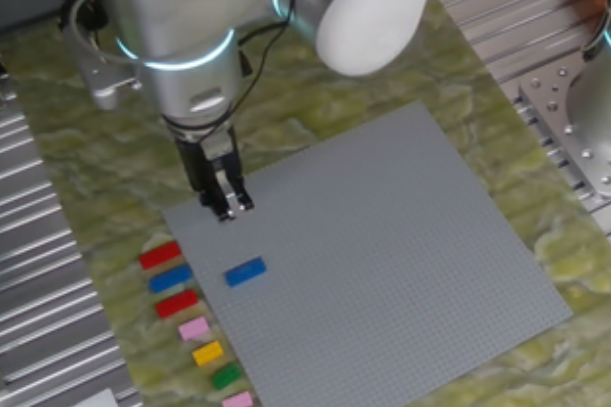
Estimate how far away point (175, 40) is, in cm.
73.8
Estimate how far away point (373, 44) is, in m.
0.72
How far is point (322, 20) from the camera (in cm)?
70.2
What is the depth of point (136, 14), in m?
0.71
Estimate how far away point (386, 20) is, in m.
0.71
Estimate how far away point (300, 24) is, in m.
0.72
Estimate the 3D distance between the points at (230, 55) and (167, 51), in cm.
7.1
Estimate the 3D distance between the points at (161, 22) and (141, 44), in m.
0.04
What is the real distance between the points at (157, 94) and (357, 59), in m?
0.20
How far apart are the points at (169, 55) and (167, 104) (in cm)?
7.0
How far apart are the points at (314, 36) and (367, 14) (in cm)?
5.0
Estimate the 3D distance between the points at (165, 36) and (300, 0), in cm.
11.7
